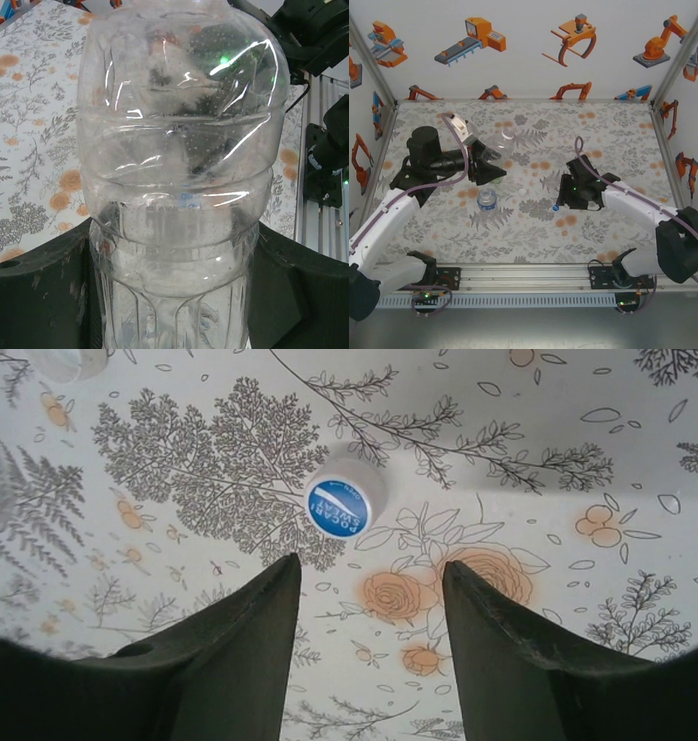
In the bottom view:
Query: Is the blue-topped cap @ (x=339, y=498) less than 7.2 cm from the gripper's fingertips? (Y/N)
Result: Y.
